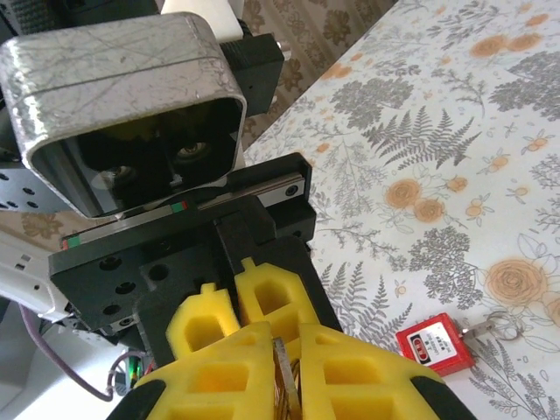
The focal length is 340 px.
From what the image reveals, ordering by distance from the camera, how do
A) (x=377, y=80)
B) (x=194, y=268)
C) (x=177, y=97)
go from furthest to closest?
(x=377, y=80) → (x=194, y=268) → (x=177, y=97)

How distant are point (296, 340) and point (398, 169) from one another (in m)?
0.35

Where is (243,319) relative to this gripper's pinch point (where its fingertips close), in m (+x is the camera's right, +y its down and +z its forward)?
(-0.013, -0.002, 0.013)

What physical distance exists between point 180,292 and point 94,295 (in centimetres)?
3.4

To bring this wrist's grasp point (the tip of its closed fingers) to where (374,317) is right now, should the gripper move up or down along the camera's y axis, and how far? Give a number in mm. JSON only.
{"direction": "down", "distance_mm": 67}

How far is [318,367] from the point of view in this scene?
67mm

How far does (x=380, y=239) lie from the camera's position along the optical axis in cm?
37.1

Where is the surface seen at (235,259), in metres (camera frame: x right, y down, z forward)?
(-0.015, 0.016, 0.110)

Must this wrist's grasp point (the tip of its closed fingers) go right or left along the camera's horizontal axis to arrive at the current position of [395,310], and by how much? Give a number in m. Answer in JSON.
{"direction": "right", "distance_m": 0.103}

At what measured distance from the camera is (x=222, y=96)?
0.07 metres

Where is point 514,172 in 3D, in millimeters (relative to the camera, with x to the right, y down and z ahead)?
(221, -35, 322)

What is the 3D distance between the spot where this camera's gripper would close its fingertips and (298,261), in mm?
29

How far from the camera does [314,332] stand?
8.3cm

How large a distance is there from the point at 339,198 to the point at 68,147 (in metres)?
0.40

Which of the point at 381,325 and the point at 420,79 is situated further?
the point at 420,79

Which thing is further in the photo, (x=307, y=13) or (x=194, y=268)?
(x=307, y=13)

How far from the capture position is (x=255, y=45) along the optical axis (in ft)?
0.26

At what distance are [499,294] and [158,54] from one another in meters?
0.30

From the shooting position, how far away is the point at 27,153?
0.190 ft

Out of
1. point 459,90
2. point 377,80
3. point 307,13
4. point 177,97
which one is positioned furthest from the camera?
point 307,13

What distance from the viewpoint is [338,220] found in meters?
0.42

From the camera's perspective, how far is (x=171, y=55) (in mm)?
64

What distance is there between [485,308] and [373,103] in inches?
13.46

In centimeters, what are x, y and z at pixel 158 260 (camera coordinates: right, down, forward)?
(-4.1, 1.7, 11.4)

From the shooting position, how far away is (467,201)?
334 millimetres

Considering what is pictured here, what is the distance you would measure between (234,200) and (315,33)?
68.8cm
